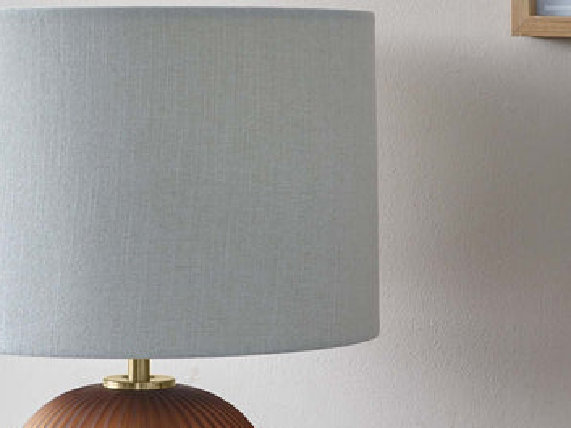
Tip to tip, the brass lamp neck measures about 0.05 m.
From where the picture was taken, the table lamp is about 1.69 m away.
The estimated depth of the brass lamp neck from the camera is 1.85 m.
